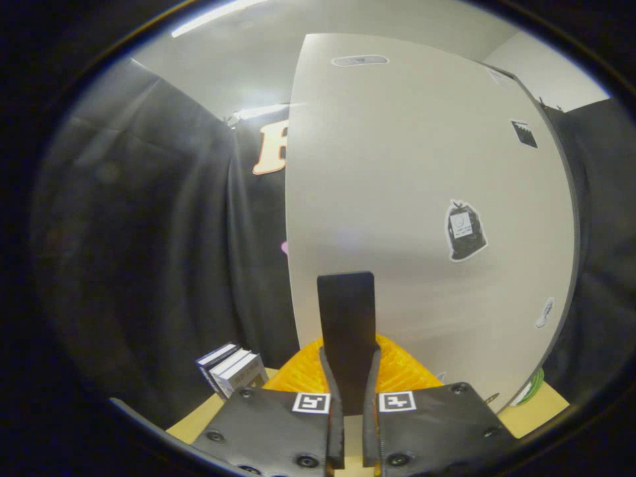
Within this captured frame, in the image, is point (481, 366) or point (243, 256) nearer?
point (481, 366)

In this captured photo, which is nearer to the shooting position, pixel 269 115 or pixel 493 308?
pixel 493 308

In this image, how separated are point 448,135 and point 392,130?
0.189 ft

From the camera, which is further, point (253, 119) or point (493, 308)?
point (253, 119)

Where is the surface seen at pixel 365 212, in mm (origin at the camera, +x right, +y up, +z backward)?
(40, 25, -180)

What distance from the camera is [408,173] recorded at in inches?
6.83

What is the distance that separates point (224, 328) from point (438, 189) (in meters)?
1.022

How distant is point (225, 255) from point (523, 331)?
41.63 inches

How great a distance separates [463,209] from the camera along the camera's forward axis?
6.32 inches

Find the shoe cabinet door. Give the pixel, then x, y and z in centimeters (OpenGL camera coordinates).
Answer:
[421, 218], at (8.7, 2.0, -16.9)

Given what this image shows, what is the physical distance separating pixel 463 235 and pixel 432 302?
0.074 metres

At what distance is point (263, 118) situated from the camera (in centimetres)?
101.6

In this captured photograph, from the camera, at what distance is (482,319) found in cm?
15.0

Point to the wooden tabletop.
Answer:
(196,423)

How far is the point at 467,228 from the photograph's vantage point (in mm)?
159

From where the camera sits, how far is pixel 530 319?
0.429ft

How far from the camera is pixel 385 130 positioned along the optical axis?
0.588 ft

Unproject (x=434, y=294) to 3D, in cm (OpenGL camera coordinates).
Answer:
(10.0, -5.6, -16.3)

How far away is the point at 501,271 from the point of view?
0.489 ft
